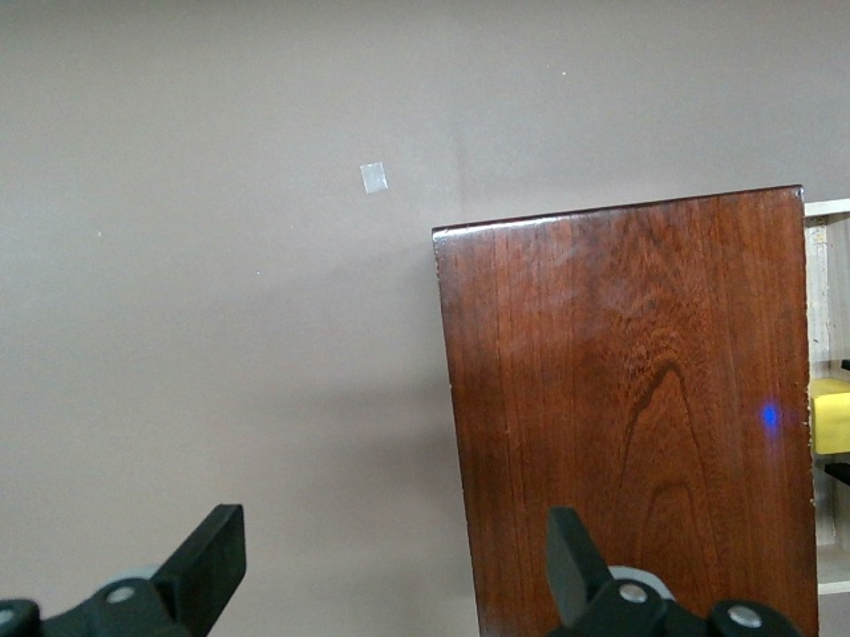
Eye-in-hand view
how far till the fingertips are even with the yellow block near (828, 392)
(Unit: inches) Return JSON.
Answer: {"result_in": 9.9}
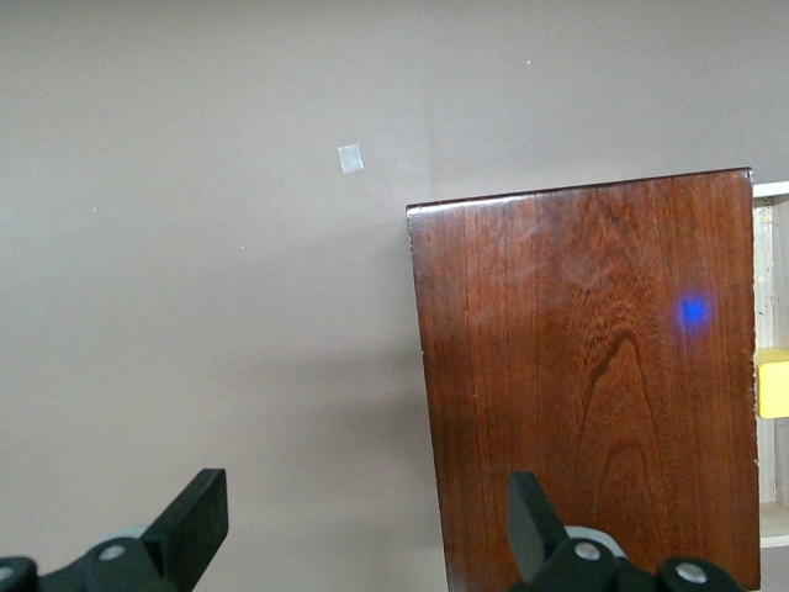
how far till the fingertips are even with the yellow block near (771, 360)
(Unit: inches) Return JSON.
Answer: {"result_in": 10.0}
